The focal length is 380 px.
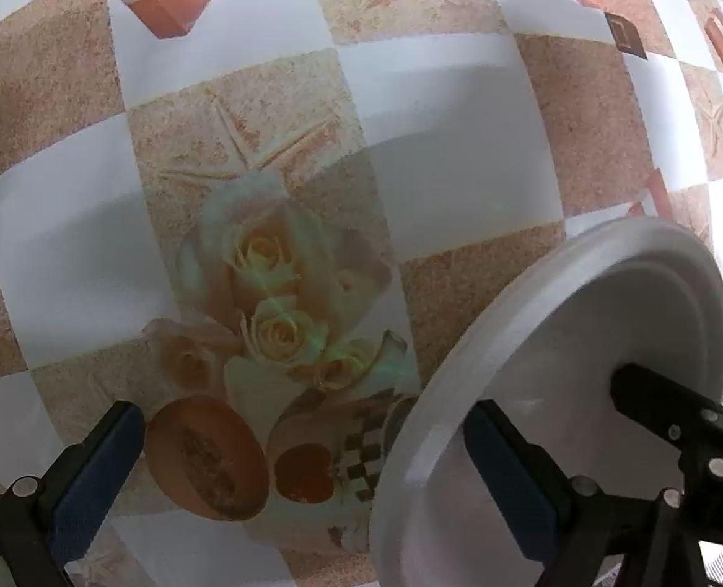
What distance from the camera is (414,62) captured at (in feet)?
0.334

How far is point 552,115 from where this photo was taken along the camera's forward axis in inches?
4.45

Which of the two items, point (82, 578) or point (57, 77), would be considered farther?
point (82, 578)

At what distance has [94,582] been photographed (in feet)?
0.381

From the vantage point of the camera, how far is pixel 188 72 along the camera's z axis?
0.297ft

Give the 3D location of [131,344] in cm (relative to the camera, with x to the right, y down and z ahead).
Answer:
(-7.1, 1.6, 10.2)

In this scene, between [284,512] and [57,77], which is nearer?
[57,77]

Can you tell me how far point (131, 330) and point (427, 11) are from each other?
141 mm

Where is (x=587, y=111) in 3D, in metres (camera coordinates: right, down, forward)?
(0.089, -0.068, 0.115)

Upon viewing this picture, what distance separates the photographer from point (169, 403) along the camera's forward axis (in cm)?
10.8

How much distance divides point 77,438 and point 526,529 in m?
0.146

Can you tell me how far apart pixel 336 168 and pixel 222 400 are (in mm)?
79

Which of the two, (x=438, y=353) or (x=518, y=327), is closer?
(x=518, y=327)

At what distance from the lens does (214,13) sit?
88 mm

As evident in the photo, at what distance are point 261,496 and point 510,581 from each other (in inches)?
4.35

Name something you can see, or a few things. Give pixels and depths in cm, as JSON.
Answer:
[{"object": "checkered tablecloth", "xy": [251, 122], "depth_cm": 9.7}, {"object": "white plate", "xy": [560, 388], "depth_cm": 13.2}]

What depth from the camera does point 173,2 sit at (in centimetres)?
8.4

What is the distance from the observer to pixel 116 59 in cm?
8.4
